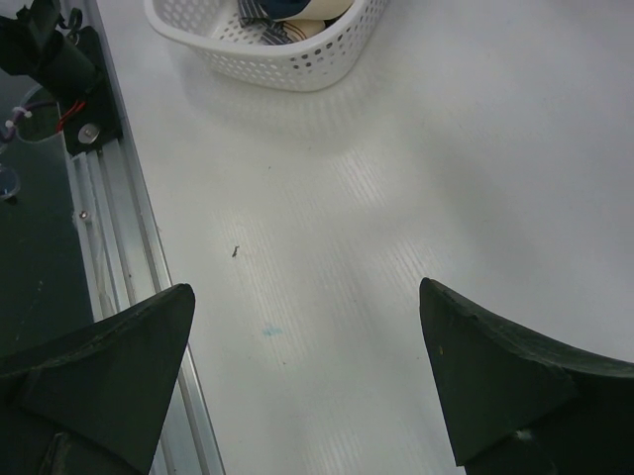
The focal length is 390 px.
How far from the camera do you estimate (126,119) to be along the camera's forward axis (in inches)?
18.48

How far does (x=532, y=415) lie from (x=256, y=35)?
1.590 feet

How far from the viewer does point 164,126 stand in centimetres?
45.2

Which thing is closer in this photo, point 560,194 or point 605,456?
point 605,456

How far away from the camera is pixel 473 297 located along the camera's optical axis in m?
0.32

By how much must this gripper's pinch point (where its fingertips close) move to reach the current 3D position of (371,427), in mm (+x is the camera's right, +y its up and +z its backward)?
(46, -126, -152)

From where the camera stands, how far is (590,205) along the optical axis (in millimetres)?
317

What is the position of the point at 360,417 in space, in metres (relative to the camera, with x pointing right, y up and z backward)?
(0.032, -0.139, -0.306)

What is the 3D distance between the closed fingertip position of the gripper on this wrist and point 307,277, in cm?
20.4

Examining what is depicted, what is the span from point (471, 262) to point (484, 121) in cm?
13.8

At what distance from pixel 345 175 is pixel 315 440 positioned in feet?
0.77

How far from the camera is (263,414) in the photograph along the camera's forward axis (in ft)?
1.06

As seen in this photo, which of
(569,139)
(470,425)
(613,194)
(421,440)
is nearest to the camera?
(470,425)

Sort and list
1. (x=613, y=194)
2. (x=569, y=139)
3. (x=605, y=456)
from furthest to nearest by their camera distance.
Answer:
(x=569, y=139) > (x=613, y=194) > (x=605, y=456)

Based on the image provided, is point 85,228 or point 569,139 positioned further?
point 85,228

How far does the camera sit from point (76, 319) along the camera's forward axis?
393 millimetres

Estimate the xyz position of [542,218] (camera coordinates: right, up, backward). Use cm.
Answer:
(18.5, 1.9, -32.3)

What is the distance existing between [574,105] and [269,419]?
381 mm

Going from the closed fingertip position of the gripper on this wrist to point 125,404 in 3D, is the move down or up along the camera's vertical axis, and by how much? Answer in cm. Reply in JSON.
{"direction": "down", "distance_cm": 2.2}

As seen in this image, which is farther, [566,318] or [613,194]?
[613,194]

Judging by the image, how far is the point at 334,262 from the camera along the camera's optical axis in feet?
1.15

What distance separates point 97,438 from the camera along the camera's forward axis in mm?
85

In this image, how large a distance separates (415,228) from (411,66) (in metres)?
0.18

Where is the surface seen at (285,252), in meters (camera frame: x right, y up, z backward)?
(-0.031, -0.012, -0.366)

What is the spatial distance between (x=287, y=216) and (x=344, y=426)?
190mm

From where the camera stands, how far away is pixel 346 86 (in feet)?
1.35

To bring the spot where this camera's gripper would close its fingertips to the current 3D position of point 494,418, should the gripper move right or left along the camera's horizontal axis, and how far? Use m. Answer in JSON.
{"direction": "right", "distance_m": 0.044}
